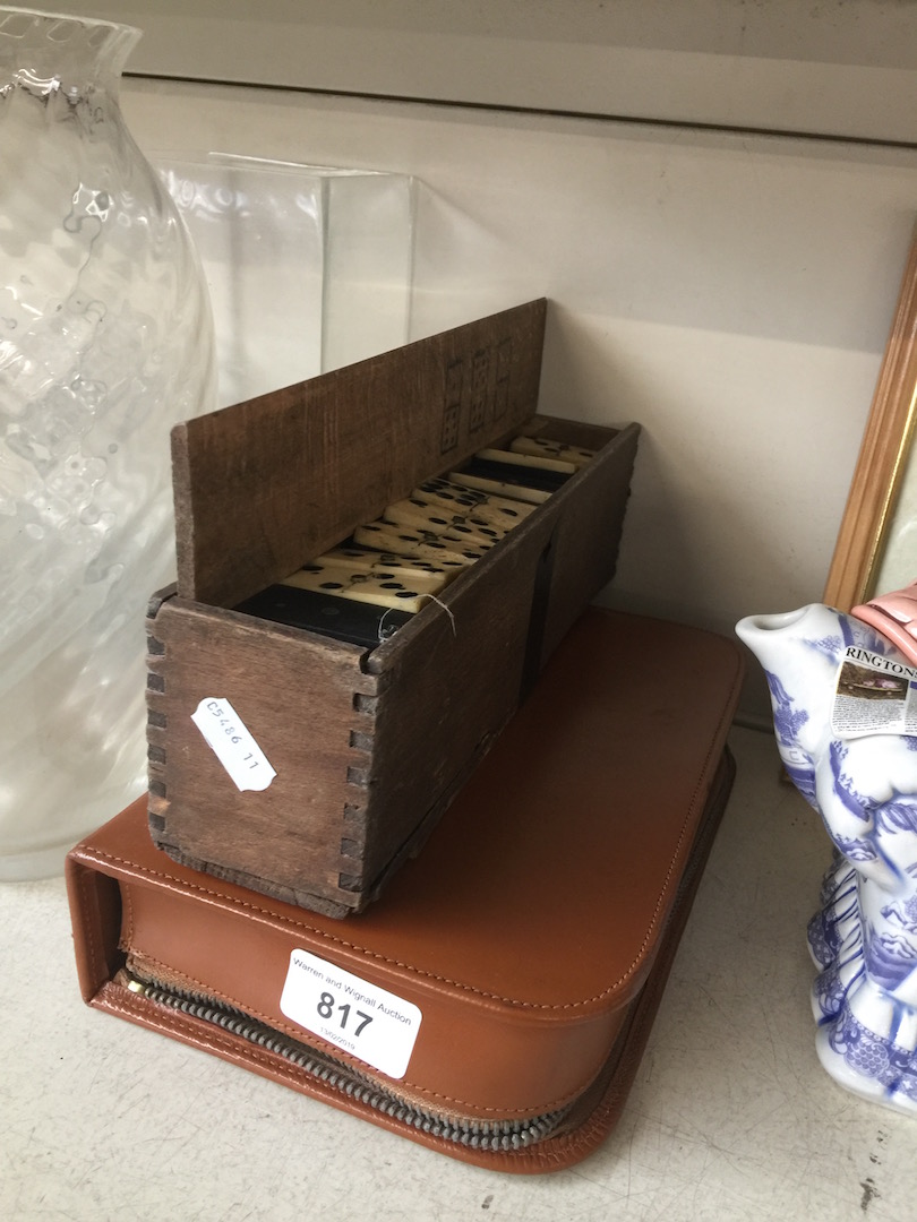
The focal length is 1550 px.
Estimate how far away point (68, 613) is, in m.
0.436
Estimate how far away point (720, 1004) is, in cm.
43.0
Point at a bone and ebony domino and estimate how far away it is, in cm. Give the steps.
Pixel: (551, 449)
Edges: (510, 442), (593, 457)
Apparent span = sqrt((593 - 510)^2 + (457 - 442)^2) = 84 px
Actual span: about 3.0 cm
Distance = focal length * actual span / apparent span = 1550 * 3.0 / 84 = 55.4 cm
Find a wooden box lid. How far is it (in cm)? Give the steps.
Pixel: (341, 448)
Edges: (177, 544), (543, 335)
Apparent span = sqrt((543 - 177)^2 + (544 - 335)^2) = 421 px
Actual span: about 11.4 cm
Distance = focal length * actual span / apparent span = 1550 * 11.4 / 421 = 42.0 cm
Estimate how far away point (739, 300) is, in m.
0.521
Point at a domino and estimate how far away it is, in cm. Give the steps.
Pixel: (326, 614)
Edges: (241, 602), (402, 627)
Apparent span = sqrt((402 - 241)^2 + (627 - 602)^2) = 163 px
Actual span: about 4.1 cm
Distance = focal length * actual span / apparent span = 1550 * 4.1 / 163 = 39.0 cm
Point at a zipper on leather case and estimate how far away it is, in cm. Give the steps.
Pixel: (352, 1075)
Edges: (118, 977), (532, 1145)
Apparent span = sqrt((532 - 118)^2 + (1145 - 977)^2) = 447 px
Actual span: about 11.4 cm
Distance = focal length * actual span / apparent span = 1550 * 11.4 / 447 = 39.5 cm
